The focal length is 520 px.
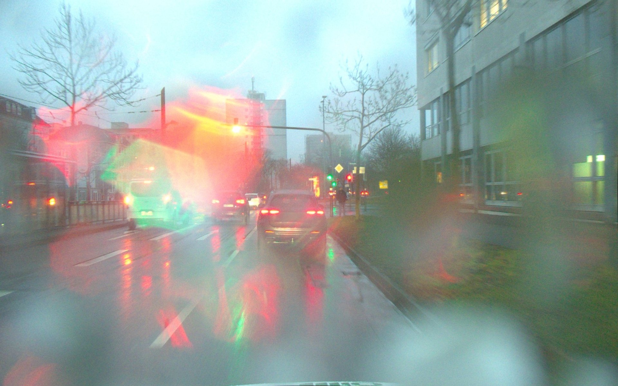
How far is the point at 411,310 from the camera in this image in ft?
22.9

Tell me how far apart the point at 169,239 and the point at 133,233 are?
1.49m

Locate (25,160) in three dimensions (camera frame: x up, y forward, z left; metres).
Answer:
(1.03, 19.04, 10.55)

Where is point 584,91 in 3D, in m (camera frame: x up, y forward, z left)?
(3.04, 16.86, -8.76)

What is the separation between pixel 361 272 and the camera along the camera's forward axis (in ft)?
34.8

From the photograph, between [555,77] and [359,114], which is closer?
[555,77]

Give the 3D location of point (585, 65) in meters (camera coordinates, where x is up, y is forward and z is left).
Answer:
(3.80, 16.67, -8.70)

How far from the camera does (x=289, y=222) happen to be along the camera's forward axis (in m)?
13.0

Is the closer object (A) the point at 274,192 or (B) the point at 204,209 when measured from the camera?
(A) the point at 274,192

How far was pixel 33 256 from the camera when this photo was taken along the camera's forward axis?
12760 millimetres

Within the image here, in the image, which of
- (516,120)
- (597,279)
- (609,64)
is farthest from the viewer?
(516,120)

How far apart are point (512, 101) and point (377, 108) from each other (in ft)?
19.6

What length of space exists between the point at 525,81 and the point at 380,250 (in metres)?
12.0

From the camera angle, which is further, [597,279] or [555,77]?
[555,77]

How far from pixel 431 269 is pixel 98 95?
18.3 m

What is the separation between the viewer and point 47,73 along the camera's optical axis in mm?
21056

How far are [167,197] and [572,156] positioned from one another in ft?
54.5

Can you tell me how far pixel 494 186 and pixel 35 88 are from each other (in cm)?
2085

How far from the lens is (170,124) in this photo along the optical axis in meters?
36.0

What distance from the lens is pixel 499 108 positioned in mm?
23419

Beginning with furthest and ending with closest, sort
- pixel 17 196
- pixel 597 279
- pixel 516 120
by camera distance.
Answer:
pixel 516 120 > pixel 17 196 > pixel 597 279

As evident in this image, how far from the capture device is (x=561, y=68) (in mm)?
18218

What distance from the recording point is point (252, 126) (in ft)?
109
